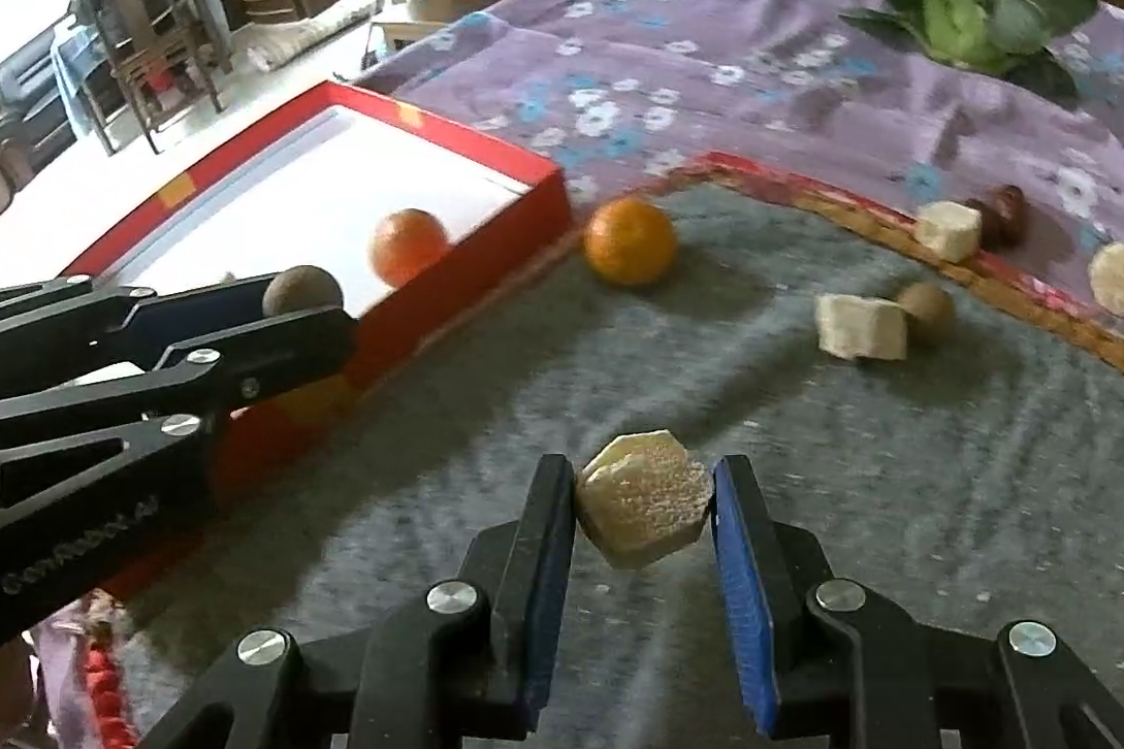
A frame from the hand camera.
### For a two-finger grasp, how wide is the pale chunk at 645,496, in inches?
0.9 inches

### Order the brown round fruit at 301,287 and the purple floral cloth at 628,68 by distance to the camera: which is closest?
The brown round fruit

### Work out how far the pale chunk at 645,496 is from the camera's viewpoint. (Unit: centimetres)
11.3 centimetres

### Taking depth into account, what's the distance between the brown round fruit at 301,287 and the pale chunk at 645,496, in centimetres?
10.4 centimetres

